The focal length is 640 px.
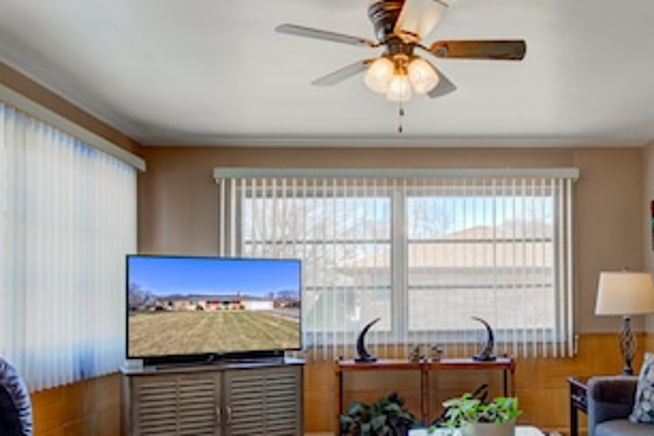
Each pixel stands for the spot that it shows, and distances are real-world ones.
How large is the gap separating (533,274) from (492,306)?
1.42ft

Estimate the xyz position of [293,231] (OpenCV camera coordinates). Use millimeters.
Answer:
(-240, 126, 5261)

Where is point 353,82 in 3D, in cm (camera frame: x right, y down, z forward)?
(18, -78, 385)

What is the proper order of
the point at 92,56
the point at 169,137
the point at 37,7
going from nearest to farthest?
the point at 37,7 → the point at 92,56 → the point at 169,137

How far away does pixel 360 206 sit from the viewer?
5249 millimetres

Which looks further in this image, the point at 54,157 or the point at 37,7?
the point at 54,157

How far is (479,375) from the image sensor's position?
497 centimetres

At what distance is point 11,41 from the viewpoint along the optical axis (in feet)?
11.5

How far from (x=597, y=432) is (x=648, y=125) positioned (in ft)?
8.03

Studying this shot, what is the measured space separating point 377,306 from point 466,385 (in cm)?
98

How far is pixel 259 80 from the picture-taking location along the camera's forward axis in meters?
3.88

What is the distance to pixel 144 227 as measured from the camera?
17.7ft

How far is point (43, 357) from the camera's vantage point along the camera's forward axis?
12.5 feet

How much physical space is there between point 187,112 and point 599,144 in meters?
3.24

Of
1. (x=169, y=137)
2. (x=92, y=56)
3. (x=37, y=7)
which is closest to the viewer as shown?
(x=37, y=7)

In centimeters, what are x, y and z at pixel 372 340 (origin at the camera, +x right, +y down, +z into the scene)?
(39, 101, 512)

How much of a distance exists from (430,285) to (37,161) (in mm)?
2866

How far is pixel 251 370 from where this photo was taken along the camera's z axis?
4.35 metres

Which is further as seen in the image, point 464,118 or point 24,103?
point 464,118

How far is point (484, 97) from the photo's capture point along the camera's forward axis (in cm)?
405

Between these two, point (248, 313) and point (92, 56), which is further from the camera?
point (248, 313)

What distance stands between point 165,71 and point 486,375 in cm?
321

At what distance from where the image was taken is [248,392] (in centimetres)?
431
